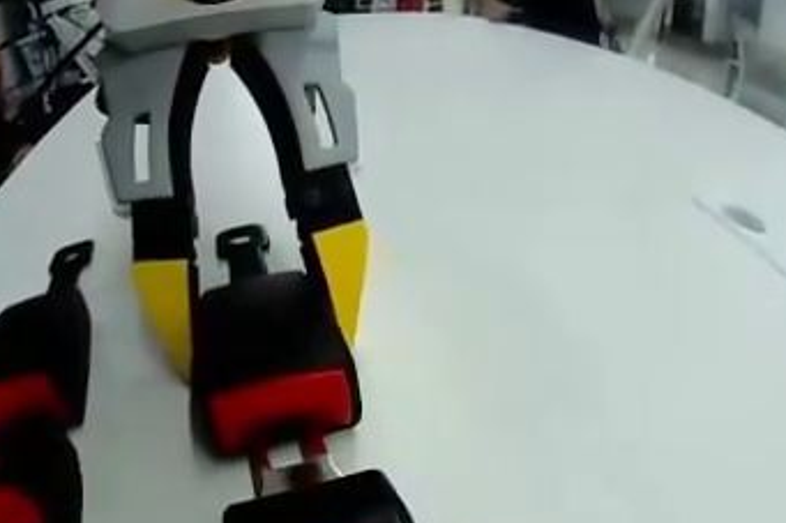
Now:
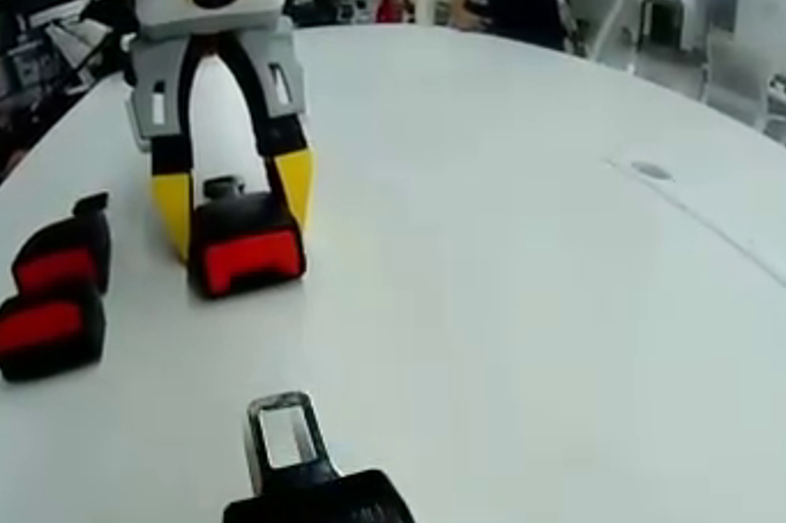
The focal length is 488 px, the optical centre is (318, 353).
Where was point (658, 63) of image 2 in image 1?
[678, 53]
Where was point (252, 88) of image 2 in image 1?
[280, 124]
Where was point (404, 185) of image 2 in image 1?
[478, 244]
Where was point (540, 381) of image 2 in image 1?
out of view
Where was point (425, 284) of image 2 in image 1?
[528, 433]
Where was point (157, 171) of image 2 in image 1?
[141, 254]
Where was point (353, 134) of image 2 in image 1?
[401, 157]
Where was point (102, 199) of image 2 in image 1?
[85, 251]
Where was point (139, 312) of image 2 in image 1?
[128, 462]
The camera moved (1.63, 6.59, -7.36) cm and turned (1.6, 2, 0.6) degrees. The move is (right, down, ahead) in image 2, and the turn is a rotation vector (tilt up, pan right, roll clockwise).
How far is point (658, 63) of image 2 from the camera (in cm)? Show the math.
Match in image 1: (678, 53)
Lens distortion: too large to triangulate
Depth ~ 310.7 cm
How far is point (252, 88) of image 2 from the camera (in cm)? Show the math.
Match in image 1: (280, 124)
Lens distortion: too large to triangulate
Depth ~ 24.7 cm
